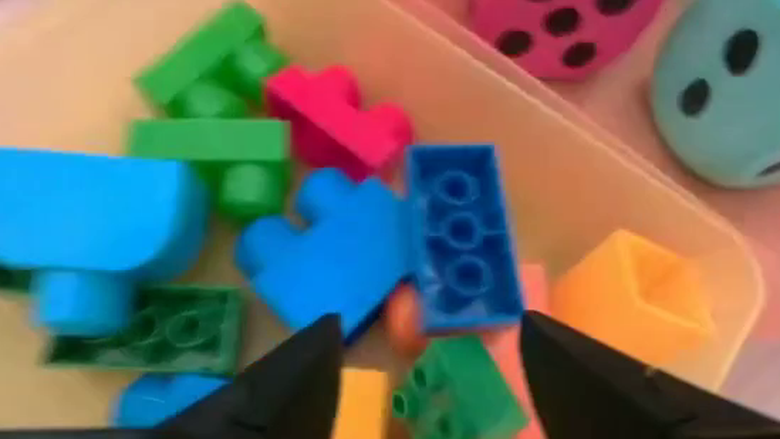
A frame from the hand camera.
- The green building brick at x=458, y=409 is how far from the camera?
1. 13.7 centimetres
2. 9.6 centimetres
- 1. 13.7 centimetres
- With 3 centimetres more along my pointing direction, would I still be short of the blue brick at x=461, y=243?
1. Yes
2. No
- 1. Yes
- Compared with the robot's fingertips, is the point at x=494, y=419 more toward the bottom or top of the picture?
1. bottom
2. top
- 1. bottom
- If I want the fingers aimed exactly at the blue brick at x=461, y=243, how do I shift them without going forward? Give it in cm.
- 1.6 centimetres right / 0.1 centimetres up
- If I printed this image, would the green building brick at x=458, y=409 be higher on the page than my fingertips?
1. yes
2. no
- 2. no
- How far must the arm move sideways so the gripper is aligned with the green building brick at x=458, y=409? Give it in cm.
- 1.2 centimetres right
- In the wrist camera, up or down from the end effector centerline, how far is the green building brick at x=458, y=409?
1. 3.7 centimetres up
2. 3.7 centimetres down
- 2. 3.7 centimetres down
